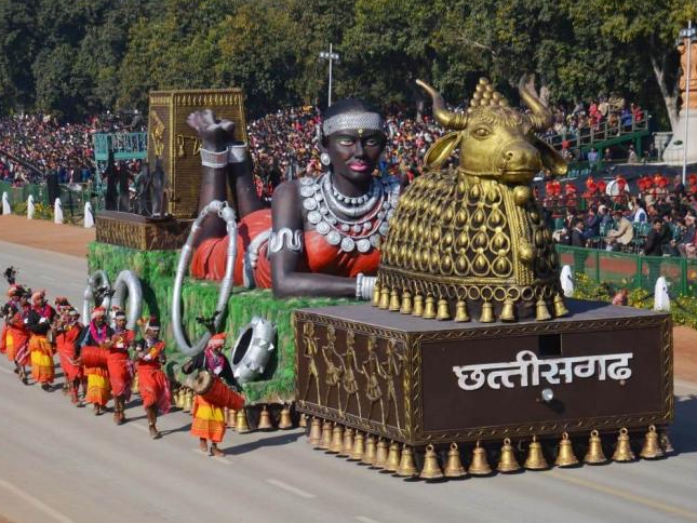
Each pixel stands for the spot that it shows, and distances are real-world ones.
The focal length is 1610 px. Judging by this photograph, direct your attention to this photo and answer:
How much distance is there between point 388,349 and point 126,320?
25.0 feet

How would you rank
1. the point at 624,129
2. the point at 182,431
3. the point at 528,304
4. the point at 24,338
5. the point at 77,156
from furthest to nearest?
the point at 77,156 → the point at 624,129 → the point at 24,338 → the point at 182,431 → the point at 528,304

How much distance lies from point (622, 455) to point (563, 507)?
211cm

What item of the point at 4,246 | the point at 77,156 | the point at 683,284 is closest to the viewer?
the point at 683,284

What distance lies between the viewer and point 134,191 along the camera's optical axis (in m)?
28.5

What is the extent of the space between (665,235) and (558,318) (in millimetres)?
15593

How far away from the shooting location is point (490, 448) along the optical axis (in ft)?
60.4

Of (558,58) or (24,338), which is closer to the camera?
(24,338)

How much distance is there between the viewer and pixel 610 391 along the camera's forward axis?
18456mm

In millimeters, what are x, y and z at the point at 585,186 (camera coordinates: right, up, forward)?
(7195, 2284, 48779)

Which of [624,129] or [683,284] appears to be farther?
[624,129]

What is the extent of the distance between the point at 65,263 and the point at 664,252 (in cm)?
1859

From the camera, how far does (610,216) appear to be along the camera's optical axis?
3770 centimetres

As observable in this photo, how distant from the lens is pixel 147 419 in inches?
892

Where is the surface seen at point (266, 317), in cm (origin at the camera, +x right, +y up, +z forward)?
(-109, -74, 2131)

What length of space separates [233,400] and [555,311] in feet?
14.2

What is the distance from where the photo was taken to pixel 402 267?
19274 mm

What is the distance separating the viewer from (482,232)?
18.1 metres

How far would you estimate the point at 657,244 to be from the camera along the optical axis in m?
33.2

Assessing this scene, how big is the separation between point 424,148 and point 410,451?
127ft

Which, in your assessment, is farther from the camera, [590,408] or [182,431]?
[182,431]

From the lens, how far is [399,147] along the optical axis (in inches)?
2300

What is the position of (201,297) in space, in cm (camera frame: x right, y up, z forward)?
(-211, -52, 2306)
